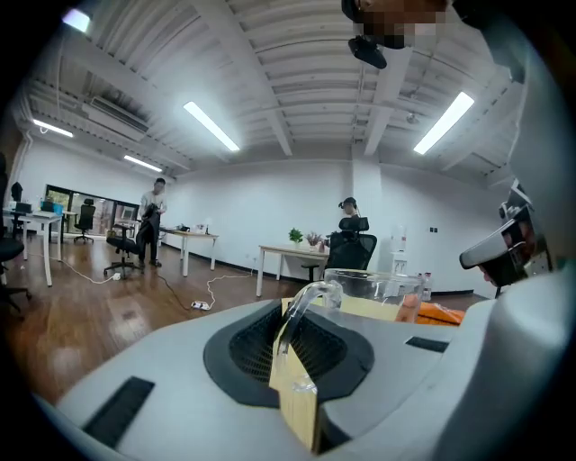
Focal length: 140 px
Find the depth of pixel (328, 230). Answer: 2563 mm
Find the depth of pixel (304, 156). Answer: 2704 mm
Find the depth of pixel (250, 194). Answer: 3017 mm
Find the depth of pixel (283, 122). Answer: 2026 mm
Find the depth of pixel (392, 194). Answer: 2312 mm
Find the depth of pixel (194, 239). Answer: 3359 mm
